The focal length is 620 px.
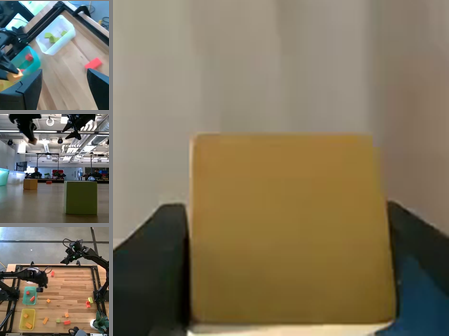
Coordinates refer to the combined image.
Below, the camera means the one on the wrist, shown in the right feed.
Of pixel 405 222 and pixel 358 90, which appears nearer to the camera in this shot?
pixel 405 222

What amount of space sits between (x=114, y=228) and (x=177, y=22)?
114mm

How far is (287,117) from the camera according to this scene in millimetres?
310

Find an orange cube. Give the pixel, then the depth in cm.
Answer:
(291, 224), 9.2 cm

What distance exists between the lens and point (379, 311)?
0.298 feet

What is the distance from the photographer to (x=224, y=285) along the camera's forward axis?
0.09m

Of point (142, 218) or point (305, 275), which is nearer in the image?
point (305, 275)

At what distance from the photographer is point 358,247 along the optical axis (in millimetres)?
93

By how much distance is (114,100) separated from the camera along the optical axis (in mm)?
323

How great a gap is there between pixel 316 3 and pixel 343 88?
0.05m

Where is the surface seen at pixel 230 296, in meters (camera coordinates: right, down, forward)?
(-0.007, 0.018, 0.088)

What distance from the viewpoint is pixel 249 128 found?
312 mm

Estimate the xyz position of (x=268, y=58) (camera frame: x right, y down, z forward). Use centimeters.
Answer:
(-0.7, -5.6, 31.2)

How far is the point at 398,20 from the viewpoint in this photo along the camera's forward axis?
304mm

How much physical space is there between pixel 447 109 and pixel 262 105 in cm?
8.9

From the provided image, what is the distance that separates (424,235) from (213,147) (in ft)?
0.11

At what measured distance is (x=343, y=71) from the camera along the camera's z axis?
1.007 feet

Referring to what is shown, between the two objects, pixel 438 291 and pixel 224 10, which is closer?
pixel 438 291
